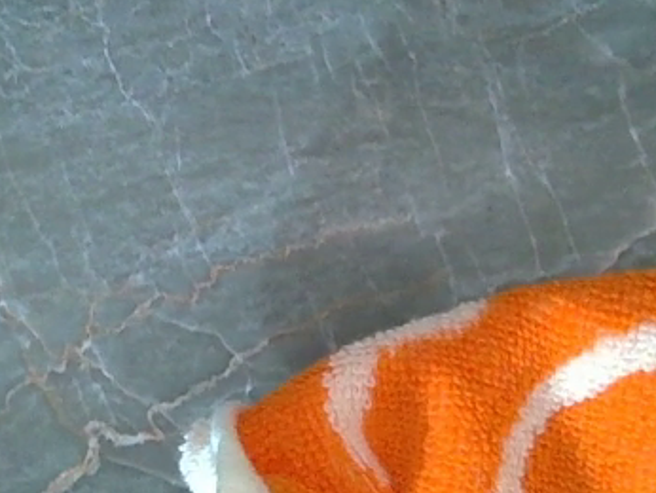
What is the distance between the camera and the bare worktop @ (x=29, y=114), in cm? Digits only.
13.5

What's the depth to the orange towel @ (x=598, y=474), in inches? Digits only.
4.5

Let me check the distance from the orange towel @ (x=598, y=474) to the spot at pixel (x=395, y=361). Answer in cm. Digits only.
3.4

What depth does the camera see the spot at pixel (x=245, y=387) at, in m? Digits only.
0.131

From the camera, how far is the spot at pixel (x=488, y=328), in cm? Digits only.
11.9

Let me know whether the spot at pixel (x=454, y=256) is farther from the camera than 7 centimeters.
yep

